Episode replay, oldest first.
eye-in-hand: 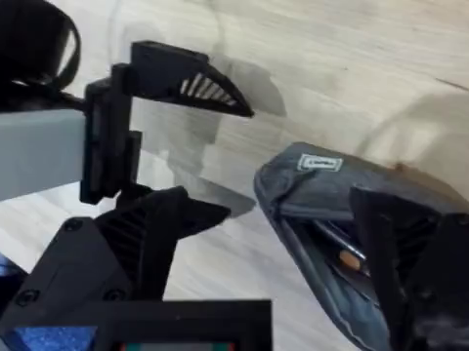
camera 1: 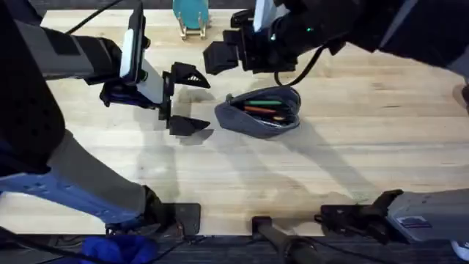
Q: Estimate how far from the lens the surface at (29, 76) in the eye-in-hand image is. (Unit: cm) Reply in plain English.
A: The camera sees the surface at (29, 76) in the eye-in-hand image at a depth of 29.3 cm.
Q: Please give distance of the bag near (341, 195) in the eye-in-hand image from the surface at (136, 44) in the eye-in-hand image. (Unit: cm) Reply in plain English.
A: Measured in 3D, the distance from the bag near (341, 195) in the eye-in-hand image to the surface at (136, 44) in the eye-in-hand image is 18.8 cm.
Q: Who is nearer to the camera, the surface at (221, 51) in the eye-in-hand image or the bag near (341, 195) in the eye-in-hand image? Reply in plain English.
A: Of the two, the surface at (221, 51) in the eye-in-hand image and the bag near (341, 195) in the eye-in-hand image, the one nearest the camera is the bag near (341, 195) in the eye-in-hand image.
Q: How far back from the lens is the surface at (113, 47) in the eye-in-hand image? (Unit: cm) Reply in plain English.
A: Along the camera's viewing axis, the surface at (113, 47) in the eye-in-hand image is 46.1 cm out.
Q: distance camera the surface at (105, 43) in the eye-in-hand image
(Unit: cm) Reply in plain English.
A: The camera sees the surface at (105, 43) in the eye-in-hand image at a depth of 46.6 cm.
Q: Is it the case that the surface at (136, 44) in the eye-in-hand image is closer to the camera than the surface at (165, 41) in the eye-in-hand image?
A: yes
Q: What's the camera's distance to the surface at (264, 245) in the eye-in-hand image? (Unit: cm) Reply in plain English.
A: The surface at (264, 245) in the eye-in-hand image appears at a camera distance of 39.4 cm.
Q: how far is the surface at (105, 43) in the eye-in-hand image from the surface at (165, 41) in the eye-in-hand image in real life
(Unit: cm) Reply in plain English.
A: Taking depth into account, the surface at (165, 41) in the eye-in-hand image and the surface at (105, 43) in the eye-in-hand image are 9.3 cm apart.
